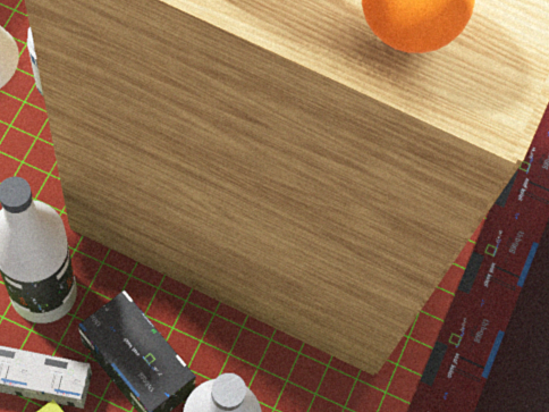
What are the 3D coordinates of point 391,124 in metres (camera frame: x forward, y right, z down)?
(0.862, 0.083, -0.058)

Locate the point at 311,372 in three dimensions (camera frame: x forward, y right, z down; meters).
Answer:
(1.385, 0.042, 0.190)

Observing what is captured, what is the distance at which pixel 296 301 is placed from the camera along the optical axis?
4.218ft

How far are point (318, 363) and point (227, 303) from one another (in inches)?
4.92

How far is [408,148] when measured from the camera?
2.892 feet

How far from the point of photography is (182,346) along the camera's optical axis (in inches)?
54.45

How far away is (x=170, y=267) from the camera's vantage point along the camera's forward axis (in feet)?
4.523

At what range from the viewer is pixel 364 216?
101.9 cm

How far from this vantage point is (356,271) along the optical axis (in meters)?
1.136

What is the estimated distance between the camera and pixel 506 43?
867 mm

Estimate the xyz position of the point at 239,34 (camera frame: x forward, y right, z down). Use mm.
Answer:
(851, -24, -120)

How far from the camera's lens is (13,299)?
4.360ft

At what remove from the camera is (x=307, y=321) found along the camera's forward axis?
132.8 centimetres
